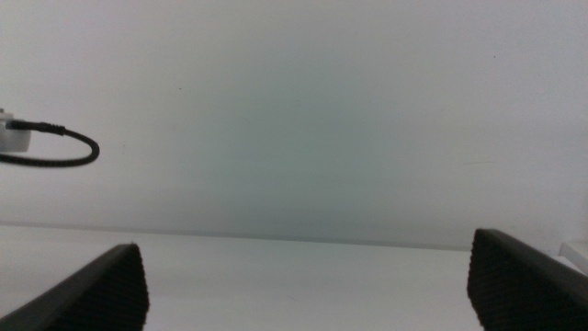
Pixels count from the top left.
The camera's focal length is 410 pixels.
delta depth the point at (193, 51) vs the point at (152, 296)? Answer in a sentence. Taking the point at (152, 296) as the reference, the point at (193, 51) is farther away by 14.3 cm.
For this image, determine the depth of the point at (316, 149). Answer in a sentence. Along the camera's viewing axis, the point at (316, 149) is 66.8 cm out.
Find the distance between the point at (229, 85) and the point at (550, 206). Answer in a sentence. Taking depth into account, the point at (229, 85) and the point at (550, 206) are 55.8 cm apart.
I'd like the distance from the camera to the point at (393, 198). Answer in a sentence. The distance between the camera and the point at (393, 198) comes out to 68.9 cm.
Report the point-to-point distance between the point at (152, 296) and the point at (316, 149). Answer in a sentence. A string stretched from the point at (152, 296) to the point at (316, 149) would measure 32.5 cm.
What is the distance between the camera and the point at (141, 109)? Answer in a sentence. The point at (141, 109) appears at a camera distance of 65.0 cm.
